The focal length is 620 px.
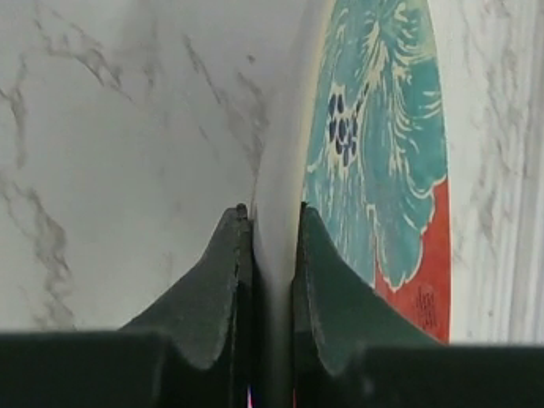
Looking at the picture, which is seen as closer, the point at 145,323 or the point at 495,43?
the point at 145,323

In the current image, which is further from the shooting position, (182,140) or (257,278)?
(182,140)

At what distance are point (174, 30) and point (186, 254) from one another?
89mm

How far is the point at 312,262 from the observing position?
10.7 cm

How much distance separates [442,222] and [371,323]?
0.216 meters

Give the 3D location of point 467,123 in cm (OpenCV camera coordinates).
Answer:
(11.4, -4.7, 35.6)

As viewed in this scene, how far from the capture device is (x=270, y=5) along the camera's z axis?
26.1cm

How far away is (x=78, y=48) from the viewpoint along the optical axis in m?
0.214

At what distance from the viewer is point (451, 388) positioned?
0.109 ft

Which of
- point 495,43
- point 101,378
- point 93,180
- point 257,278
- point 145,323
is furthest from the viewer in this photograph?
point 495,43

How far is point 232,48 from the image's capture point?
252mm

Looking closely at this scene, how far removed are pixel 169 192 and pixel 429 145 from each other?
11.3 cm

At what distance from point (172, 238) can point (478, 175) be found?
20.5 cm

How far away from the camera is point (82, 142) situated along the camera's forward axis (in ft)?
0.722

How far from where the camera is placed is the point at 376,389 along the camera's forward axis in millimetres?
33

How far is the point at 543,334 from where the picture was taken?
1.428 ft

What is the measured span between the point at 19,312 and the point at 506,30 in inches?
12.36

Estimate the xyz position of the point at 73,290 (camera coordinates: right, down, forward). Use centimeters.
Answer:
(-7.1, 3.1, 22.6)

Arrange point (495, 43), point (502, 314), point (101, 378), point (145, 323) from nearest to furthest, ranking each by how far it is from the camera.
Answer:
point (101, 378), point (145, 323), point (495, 43), point (502, 314)

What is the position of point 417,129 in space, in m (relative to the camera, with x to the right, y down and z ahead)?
(0.061, -0.031, 0.256)

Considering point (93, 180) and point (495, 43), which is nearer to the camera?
point (93, 180)

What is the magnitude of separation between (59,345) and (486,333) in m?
0.391

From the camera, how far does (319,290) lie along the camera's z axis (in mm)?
94
